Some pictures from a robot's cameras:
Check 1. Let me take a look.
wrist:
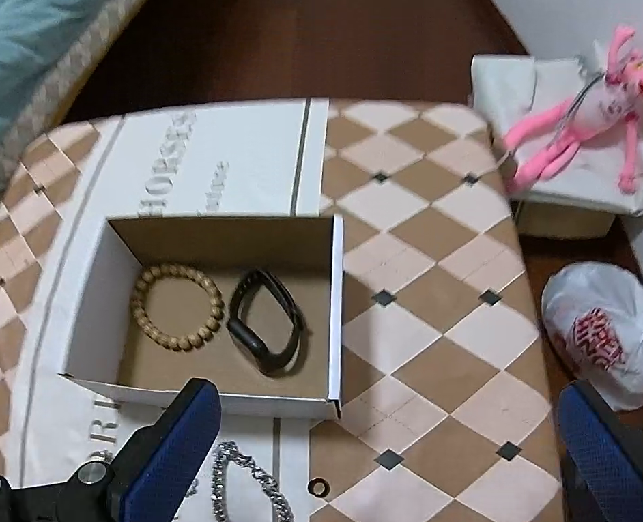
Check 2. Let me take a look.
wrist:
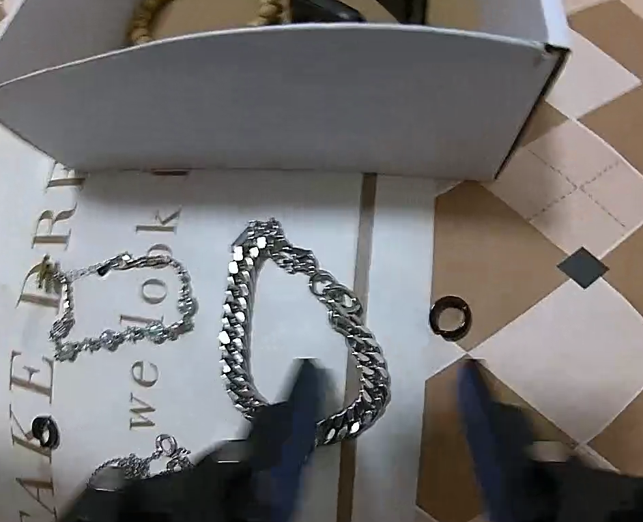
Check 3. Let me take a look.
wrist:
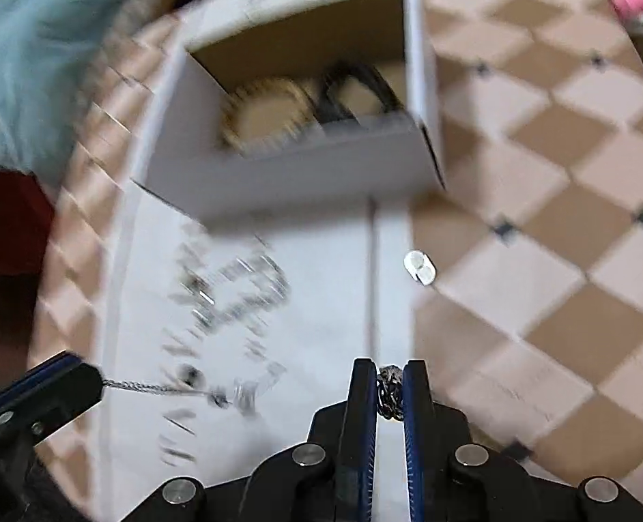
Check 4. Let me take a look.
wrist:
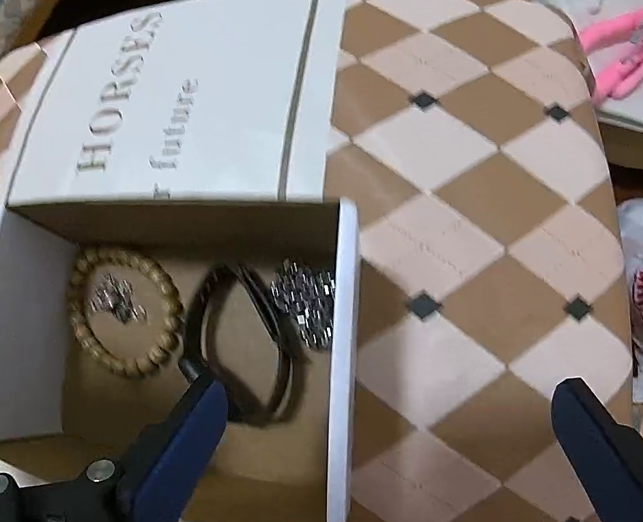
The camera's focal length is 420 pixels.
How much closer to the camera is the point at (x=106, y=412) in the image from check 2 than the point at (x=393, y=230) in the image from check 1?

210 millimeters

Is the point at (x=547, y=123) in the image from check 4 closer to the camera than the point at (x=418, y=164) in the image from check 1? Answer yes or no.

Yes

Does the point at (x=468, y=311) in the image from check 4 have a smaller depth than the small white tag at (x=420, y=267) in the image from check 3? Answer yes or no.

Yes

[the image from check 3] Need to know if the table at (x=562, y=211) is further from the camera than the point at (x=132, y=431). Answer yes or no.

No

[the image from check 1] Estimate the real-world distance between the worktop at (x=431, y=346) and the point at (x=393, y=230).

Roughly 105 millimeters

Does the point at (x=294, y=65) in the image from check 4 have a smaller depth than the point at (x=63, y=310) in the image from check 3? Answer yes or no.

Yes

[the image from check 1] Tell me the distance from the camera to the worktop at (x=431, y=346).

Roughly 295 millimeters

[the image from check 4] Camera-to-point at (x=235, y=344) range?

Roughly 206 millimeters

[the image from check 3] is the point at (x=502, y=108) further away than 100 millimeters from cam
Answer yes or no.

Yes

